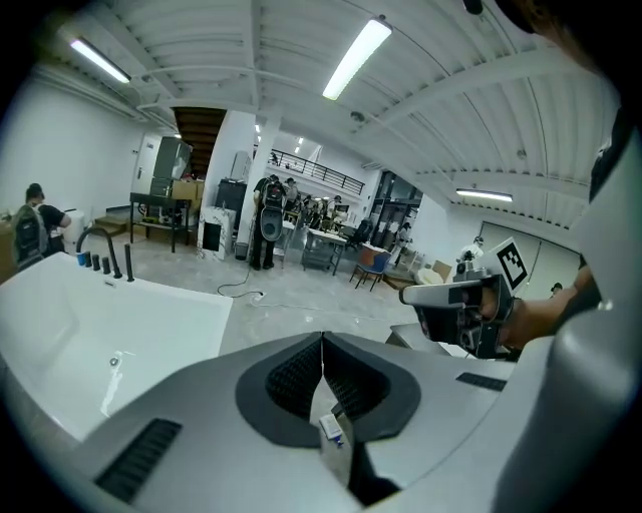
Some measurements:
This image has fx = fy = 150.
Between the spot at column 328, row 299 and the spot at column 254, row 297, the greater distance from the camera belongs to the spot at column 328, row 299.
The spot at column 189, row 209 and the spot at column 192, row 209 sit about 0.11 m from each other.
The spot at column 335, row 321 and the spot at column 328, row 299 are 0.47 m apart.
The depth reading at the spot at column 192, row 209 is 2.16 m.
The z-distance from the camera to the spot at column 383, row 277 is 3.68 m.
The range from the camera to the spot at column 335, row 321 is 1.66 m.
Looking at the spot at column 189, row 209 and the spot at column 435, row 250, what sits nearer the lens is the spot at column 189, row 209.
